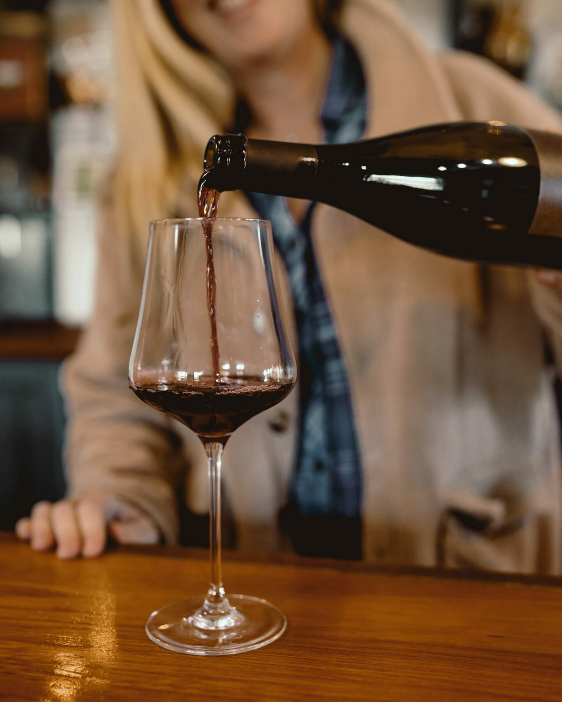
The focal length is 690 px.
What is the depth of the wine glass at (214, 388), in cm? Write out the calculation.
Endpoints: (211, 219), (211, 655)
True span ~ 32.9 cm
Span in the image = 655 - 219 = 436 px
Distance from the camera = focal length * true span / span in the image = 690 * 32.9 / 436 = 52.1 cm
